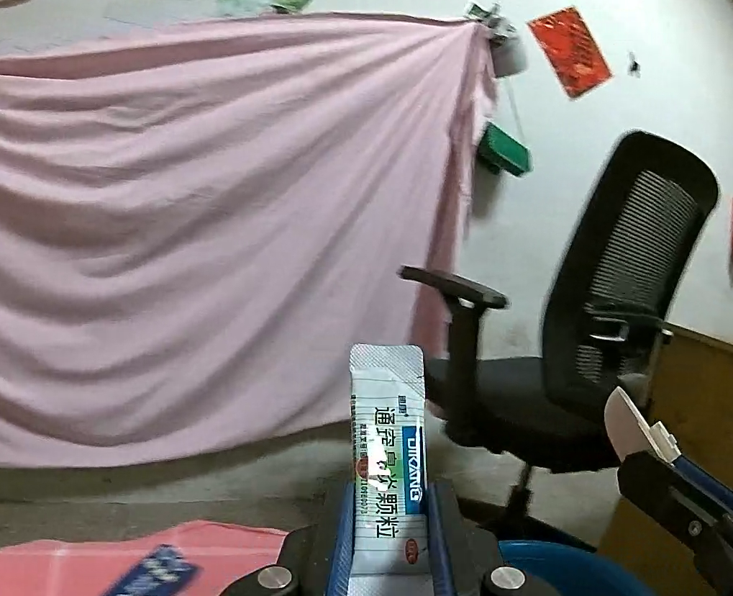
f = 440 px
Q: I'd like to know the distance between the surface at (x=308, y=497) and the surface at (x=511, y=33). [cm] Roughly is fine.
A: 143
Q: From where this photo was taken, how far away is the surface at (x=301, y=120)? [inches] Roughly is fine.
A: 38
